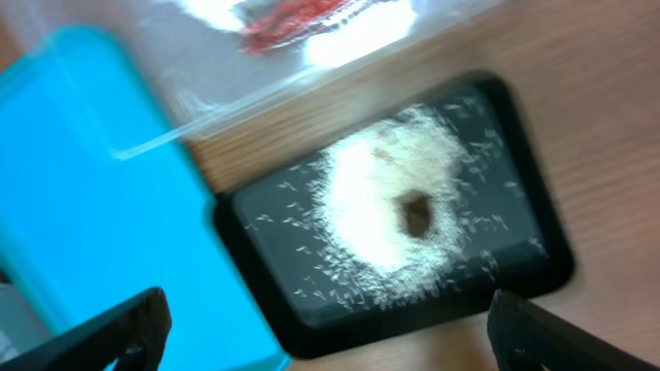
**What's the sideways correction so the jaws line up with the black tray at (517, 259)? Reply in plain English.**
16.9cm right to line up with the black tray.

**How much more forward travel do the fingers need to be level with the black tray? Reply in plain English.**
17.3cm from the fingertips.

